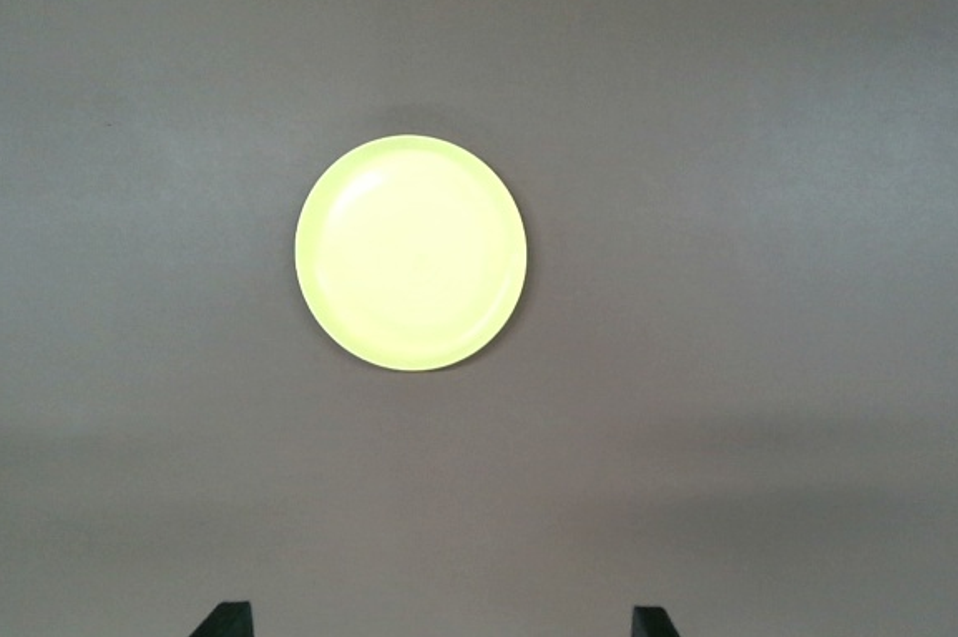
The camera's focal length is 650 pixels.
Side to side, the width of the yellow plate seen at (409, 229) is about 18.3 cm.
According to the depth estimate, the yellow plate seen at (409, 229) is 51.7 cm from the camera.
